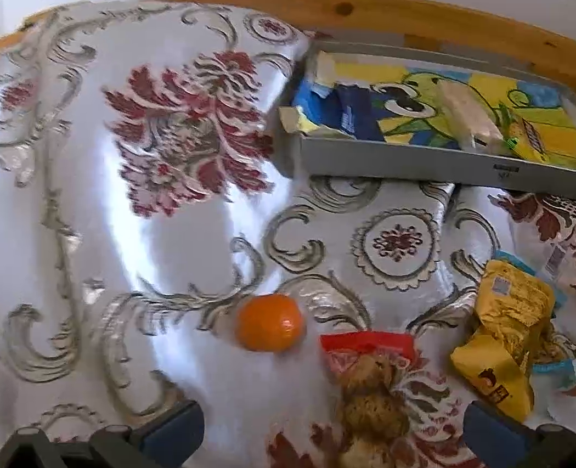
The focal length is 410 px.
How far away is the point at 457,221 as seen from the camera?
30.0 centimetres

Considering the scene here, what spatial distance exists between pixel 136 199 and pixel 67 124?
0.276 feet

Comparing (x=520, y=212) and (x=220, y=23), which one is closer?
(x=520, y=212)

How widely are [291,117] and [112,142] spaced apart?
0.135 metres

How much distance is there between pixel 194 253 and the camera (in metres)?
0.266

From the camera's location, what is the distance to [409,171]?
1.043 ft

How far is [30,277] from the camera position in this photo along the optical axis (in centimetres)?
23.3

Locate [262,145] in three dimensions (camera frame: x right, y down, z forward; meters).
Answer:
(-0.022, -0.075, 0.335)

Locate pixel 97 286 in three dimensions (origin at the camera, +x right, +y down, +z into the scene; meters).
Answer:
(-0.107, 0.025, 0.209)

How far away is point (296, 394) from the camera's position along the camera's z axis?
217mm

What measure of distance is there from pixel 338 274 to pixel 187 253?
0.102 meters

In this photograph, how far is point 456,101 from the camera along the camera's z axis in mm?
374

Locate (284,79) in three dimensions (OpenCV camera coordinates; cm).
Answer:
(-0.6, -15.6, 38.8)

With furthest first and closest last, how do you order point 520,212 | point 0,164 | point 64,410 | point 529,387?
point 520,212 > point 0,164 > point 529,387 > point 64,410

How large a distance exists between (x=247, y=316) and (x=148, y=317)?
0.058 metres

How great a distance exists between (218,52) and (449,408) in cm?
36.3

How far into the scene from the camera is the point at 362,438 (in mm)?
187

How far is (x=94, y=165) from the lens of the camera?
0.260 metres

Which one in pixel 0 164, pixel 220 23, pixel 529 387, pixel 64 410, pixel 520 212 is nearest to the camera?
pixel 64 410

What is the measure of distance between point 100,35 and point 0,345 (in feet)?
0.985

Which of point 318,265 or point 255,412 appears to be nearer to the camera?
point 255,412

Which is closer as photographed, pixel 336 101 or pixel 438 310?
pixel 438 310

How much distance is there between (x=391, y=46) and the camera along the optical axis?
1.564ft
